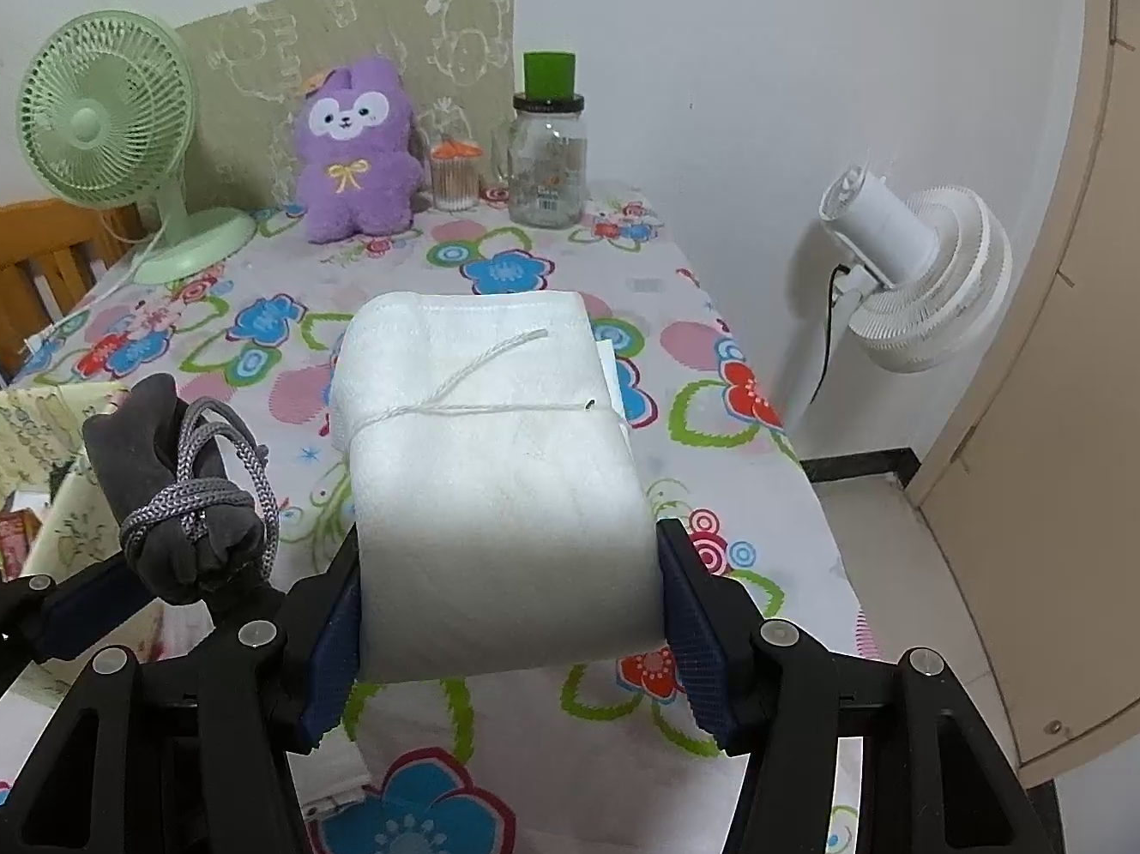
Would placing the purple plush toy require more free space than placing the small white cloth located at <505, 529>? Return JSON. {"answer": "yes"}
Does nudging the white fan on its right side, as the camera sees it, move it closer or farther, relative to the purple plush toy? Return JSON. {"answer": "closer"}
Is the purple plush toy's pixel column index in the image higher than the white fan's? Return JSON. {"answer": "no"}
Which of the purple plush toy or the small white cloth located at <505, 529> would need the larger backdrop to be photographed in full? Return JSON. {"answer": "the purple plush toy"}
